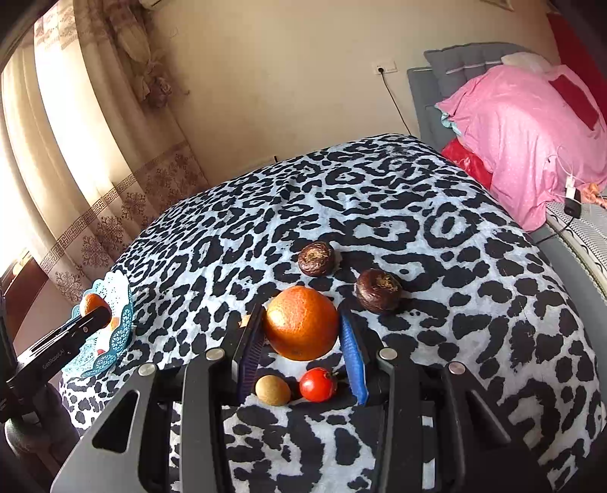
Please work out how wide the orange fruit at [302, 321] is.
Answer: approximately 1.4 in
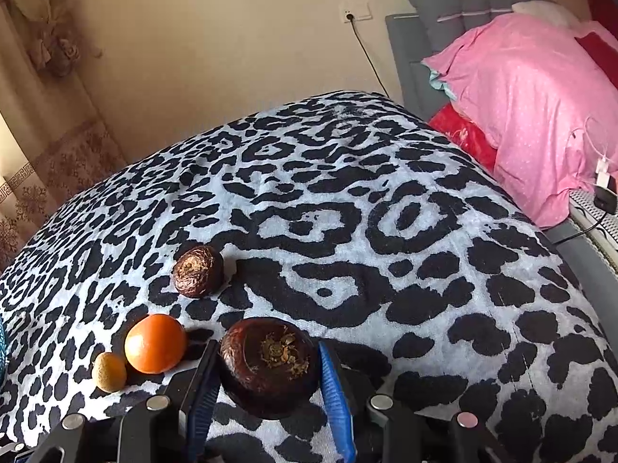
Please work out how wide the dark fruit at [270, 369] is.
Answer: approximately 1.5 in
